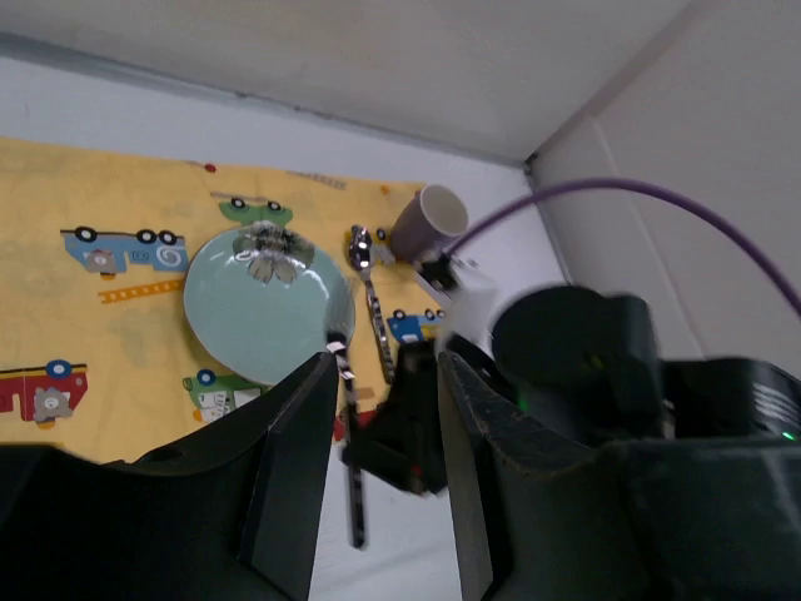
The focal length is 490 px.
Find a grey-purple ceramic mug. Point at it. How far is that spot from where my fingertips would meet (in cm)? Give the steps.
Where the fingertips would meet: pixel (384, 361), depth: about 14.9 cm
Grey-purple ceramic mug: pixel (432, 219), depth: about 68.3 cm
Forward = object depth - fingertip depth = 68.3 - 14.9 = 53.4 cm
Right of the fingertips: about 4.5 cm
Down from the fingertips: about -13.8 cm
Total distance = sqrt(forward^2 + right^2 + down^2) = sqrt(53.4^2 + 4.5^2 + (-13.8)^2) = 55.3 cm
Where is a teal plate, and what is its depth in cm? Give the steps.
Position in the image: (259, 328)
Edge pixels: (186, 280), (325, 328)
Size in the image = sqrt((325 - 186)^2 + (328 - 280)^2) = 147 px
True size: about 16.2 cm
Distance from the camera = focal length * true size / size in the image = 490 * 16.2 / 147 = 54.0 cm
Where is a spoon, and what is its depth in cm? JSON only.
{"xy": [359, 256], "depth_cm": 65.2}
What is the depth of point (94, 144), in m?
0.534
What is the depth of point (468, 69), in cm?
76.8
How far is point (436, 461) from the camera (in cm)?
30.3
